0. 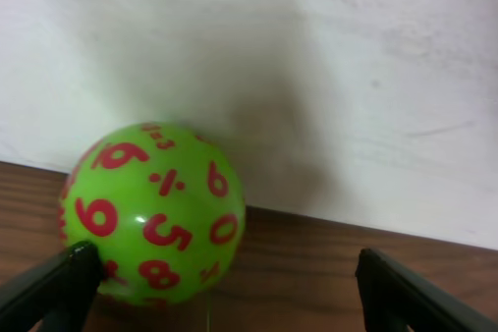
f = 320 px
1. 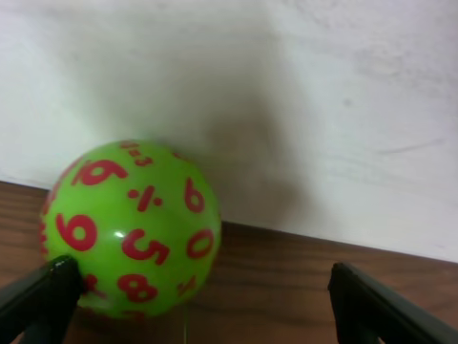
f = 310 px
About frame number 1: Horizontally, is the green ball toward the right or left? left
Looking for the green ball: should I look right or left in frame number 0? left
